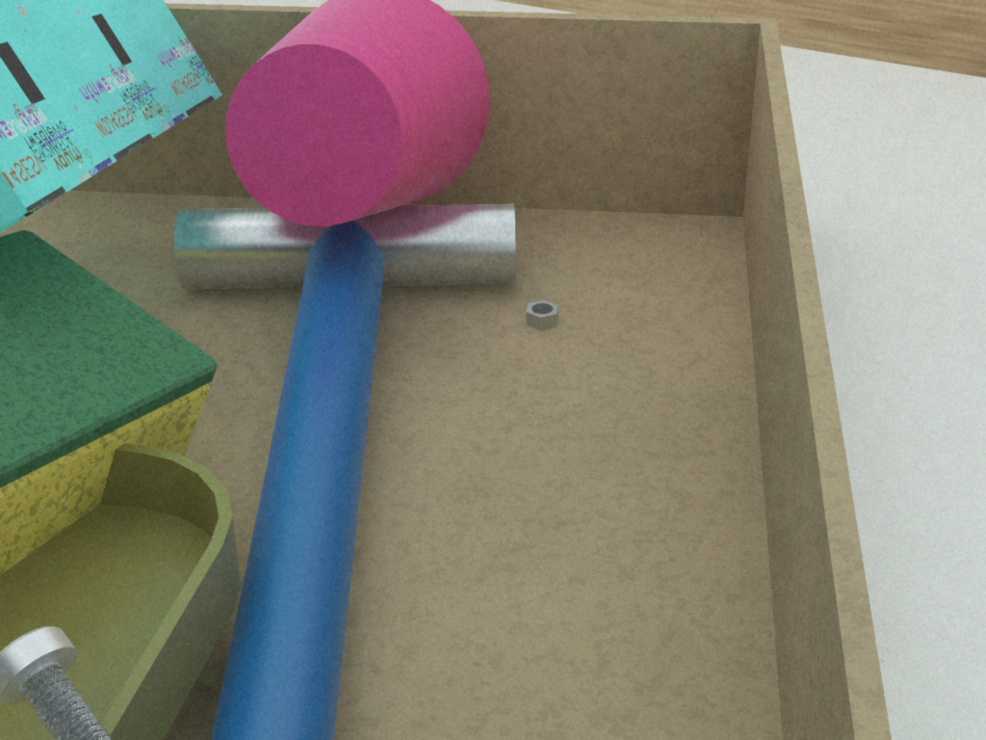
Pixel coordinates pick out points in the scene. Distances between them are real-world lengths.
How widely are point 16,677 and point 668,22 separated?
0.326m

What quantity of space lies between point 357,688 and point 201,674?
3.6 cm

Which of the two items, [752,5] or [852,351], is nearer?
[852,351]

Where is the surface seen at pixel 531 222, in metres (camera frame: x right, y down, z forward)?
(0.014, -0.053, 0.523)

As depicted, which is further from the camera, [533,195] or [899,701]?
[533,195]

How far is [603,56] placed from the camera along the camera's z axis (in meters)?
0.498

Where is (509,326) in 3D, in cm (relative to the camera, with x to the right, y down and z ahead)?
(0.5, -1.4, 46.1)

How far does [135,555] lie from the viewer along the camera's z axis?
32.9 centimetres

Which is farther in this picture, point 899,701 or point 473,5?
point 473,5

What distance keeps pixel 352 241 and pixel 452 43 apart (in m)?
0.073

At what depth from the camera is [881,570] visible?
0.364 meters

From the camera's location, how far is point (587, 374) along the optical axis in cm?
43.7

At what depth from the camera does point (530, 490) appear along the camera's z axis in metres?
0.388

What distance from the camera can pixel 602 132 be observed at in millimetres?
513

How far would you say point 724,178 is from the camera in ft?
1.696

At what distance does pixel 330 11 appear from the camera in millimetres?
455
